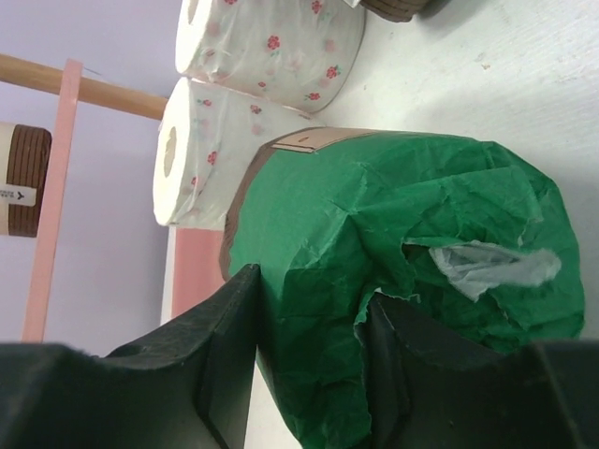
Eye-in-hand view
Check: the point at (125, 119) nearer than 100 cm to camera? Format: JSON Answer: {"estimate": true}
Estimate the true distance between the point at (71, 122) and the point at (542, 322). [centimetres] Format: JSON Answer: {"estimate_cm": 43.6}
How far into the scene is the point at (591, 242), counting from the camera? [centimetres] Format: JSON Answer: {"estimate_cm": 15.3}
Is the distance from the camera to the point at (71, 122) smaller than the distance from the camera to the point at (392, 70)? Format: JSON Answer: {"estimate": false}
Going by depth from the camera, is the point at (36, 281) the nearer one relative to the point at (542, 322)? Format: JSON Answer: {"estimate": false}
